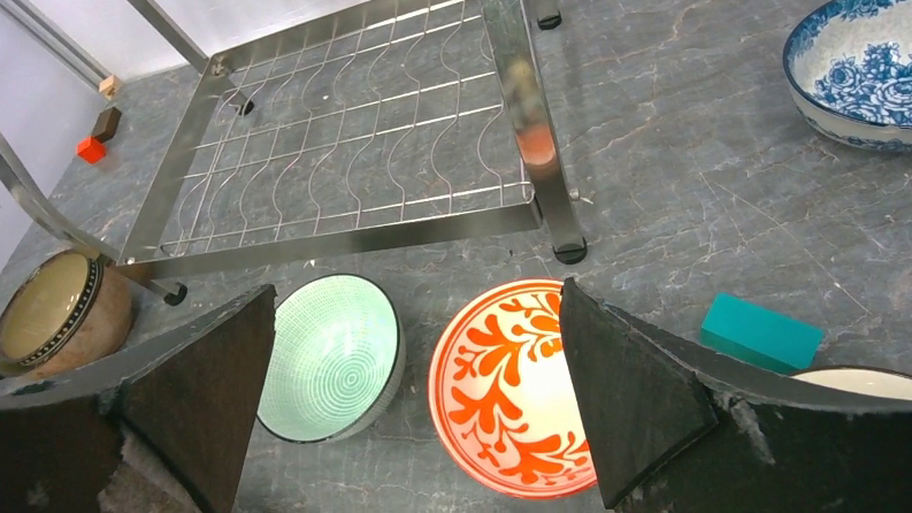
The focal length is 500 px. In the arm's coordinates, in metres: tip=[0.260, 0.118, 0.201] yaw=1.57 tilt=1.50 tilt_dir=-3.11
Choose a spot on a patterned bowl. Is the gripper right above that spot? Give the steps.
Patterned bowl: pixel (849, 44)
Going straight down, the gripper lands at: (537, 429)
Offset right in the picture ≈ 0.234 m
Offset up in the picture ≈ 0.216 m
Picture right, in the arm's axes = (cos(yaw), sin(yaw)) = (cos(1.57), sin(1.57)) = (0.001, 1.000)
Picture up, in the arm's axes = (-sin(yaw), cos(yaw)) = (-1.000, 0.001)
Move = offset right × picture right + offset up × picture up = 0.234 × (0.001, 1.000) + 0.216 × (-1.000, 0.001) = (-0.216, 0.234) m
Goal = tip + move = (0.260, 0.118) + (-0.216, 0.234) = (0.044, 0.352) m
Length of the move = √((-0.216)² + 0.234²) = 0.318 m
Lined up (within 0.02 m)? 0.318 ≥ 0.02, so no
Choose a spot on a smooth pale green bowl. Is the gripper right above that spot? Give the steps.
Smooth pale green bowl: pixel (337, 351)
Going straight down, the gripper lands at: (537, 429)
Offset right in the picture ≈ -0.139 m
Offset up in the picture ≈ 0.068 m
Picture right, in the arm's axes = (cos(yaw), sin(yaw)) = (cos(1.57), sin(1.57)) = (0.001, 1.000)
Picture up, in the arm's axes = (-sin(yaw), cos(yaw)) = (-1.000, 0.001)
Move = offset right × picture right + offset up × picture up = -0.139 × (0.001, 1.000) + 0.068 × (-1.000, 0.001) = (-0.068, -0.139) m
Goal = tip + move = (0.260, 0.118) + (-0.068, -0.139) = (0.192, -0.021) m
Length of the move = √((-0.068)² + (-0.139)²) = 0.155 m
Lined up (within 0.02 m)? 0.155 ≥ 0.02, so no
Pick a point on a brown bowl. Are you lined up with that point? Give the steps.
Brown bowl: pixel (67, 318)
Going straight down, the gripper lands at: (537, 429)
Offset right in the picture ≈ -0.379 m
Offset up in the picture ≈ 0.113 m
Picture right, in the arm's axes = (cos(yaw), sin(yaw)) = (cos(1.57), sin(1.57)) = (0.001, 1.000)
Picture up, in the arm's axes = (-sin(yaw), cos(yaw)) = (-1.000, 0.001)
Move = offset right × picture right + offset up × picture up = -0.379 × (0.001, 1.000) + 0.113 × (-1.000, 0.001) = (-0.113, -0.379) m
Goal = tip + move = (0.260, 0.118) + (-0.113, -0.379) = (0.147, -0.261) m
Length of the move = √((-0.113)² + (-0.379)²) = 0.395 m
Lined up (within 0.02 m)? 0.395 ≥ 0.02, so no
